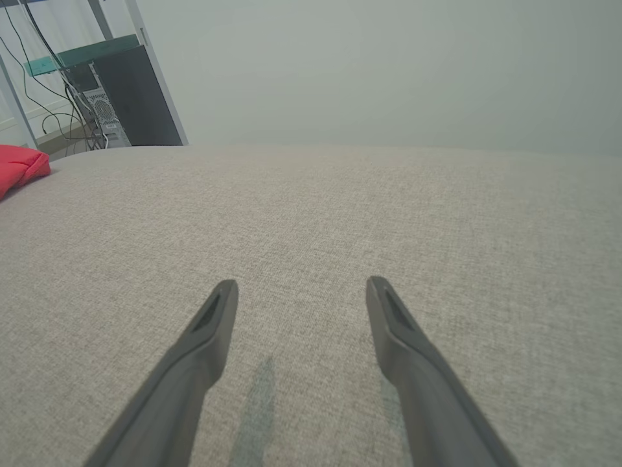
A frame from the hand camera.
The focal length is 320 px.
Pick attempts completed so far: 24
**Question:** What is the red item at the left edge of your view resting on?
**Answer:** The grey fabric-like surface

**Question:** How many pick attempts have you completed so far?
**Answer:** 24 pick attempts

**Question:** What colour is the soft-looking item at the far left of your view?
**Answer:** Red

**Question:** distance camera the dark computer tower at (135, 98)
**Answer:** 147.0 centimetres

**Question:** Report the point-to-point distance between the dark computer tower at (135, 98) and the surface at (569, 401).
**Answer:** 176.6 centimetres

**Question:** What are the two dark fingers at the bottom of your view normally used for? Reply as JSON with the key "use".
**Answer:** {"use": "gripping and holding objects"}

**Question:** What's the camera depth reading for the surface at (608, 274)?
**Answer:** 13.6 centimetres

